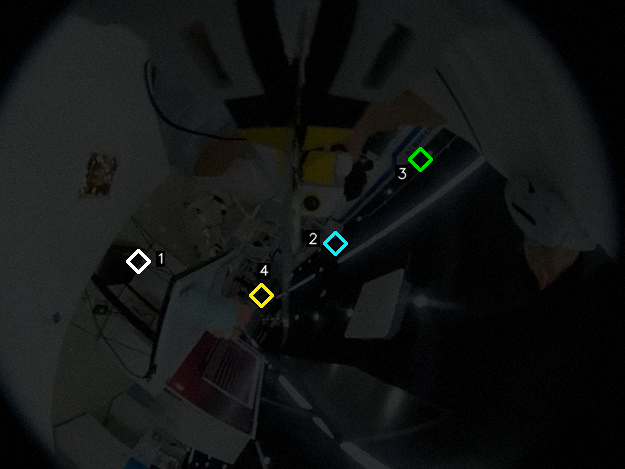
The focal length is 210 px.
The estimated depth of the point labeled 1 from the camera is 4.1 ft.
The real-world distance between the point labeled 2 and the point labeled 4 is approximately 8.6 ft.
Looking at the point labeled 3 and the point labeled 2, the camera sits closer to the point labeled 3.
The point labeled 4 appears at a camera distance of 19.0 ft.
